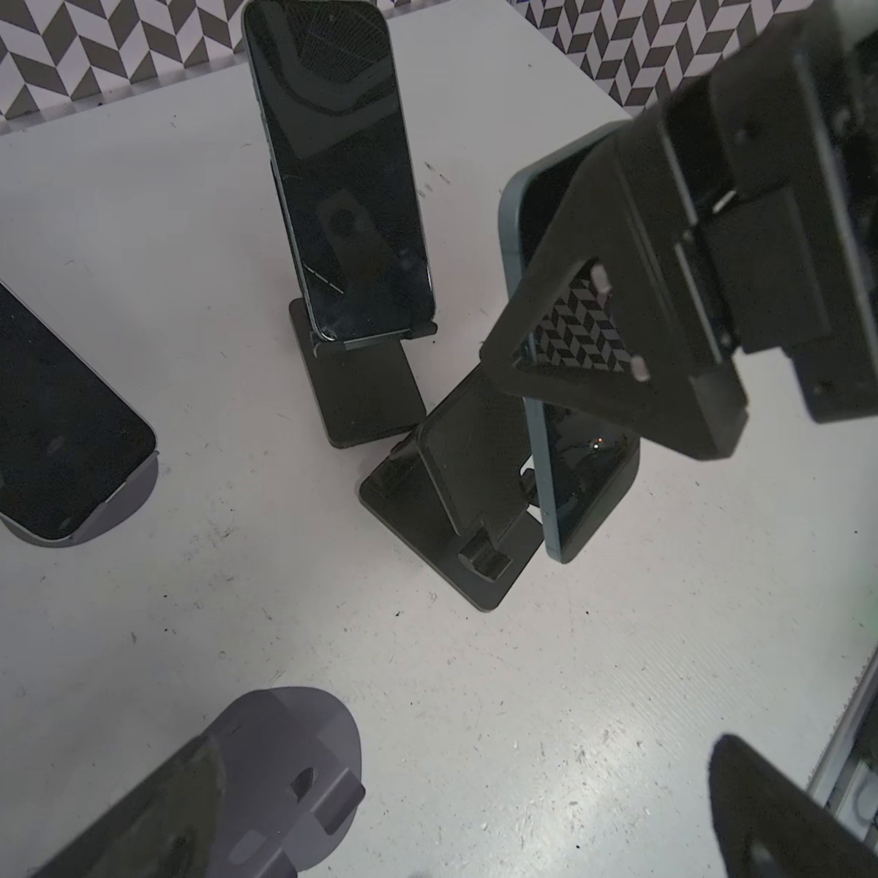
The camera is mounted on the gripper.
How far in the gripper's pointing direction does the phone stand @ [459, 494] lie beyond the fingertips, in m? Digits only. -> 0.155
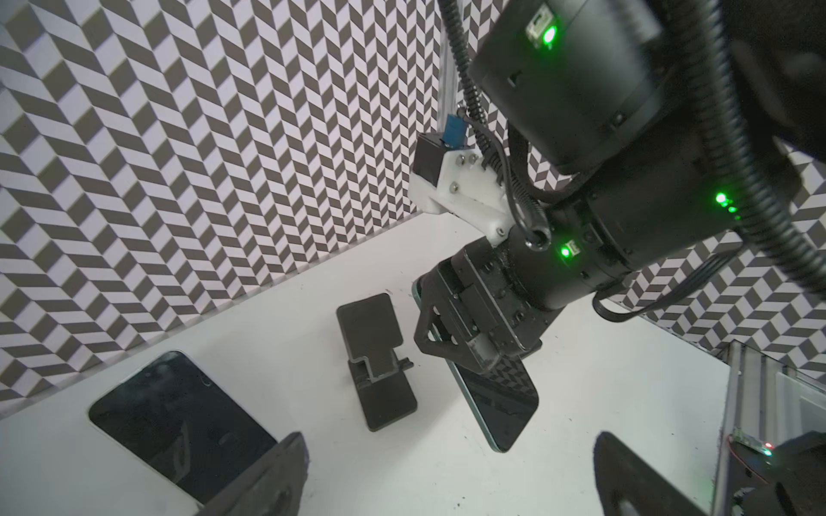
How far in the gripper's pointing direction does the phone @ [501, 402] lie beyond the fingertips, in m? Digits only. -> 0.116
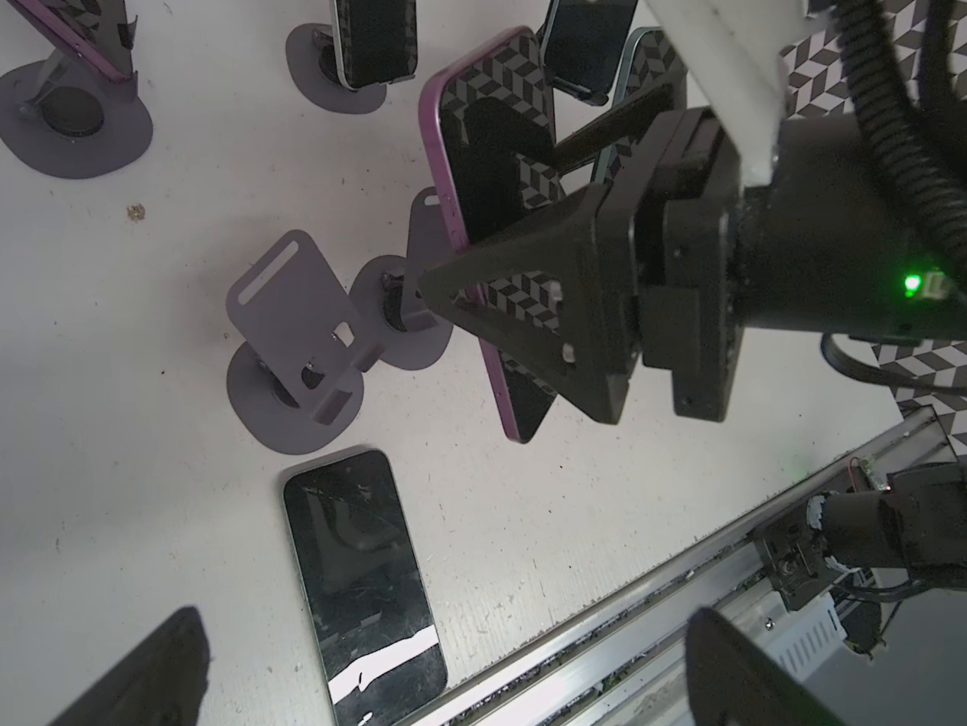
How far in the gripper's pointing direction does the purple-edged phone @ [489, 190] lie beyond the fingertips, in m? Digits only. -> 0.120
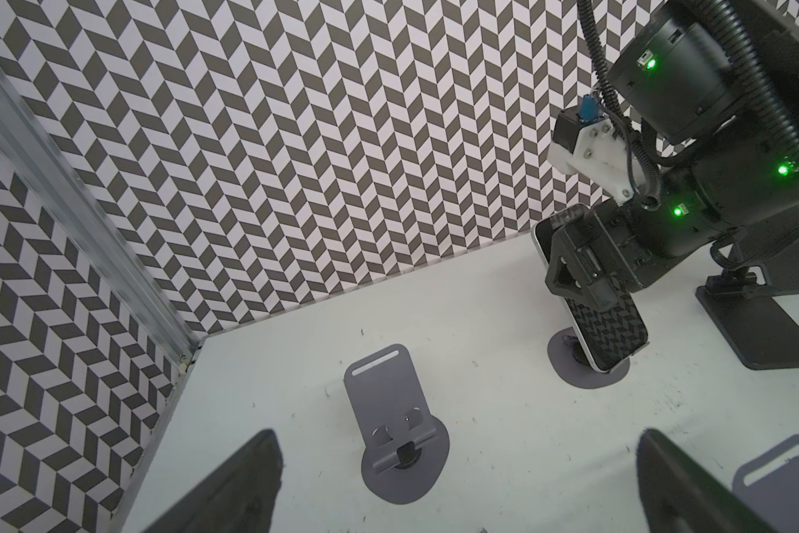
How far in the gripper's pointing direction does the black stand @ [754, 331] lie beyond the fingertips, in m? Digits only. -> 0.227
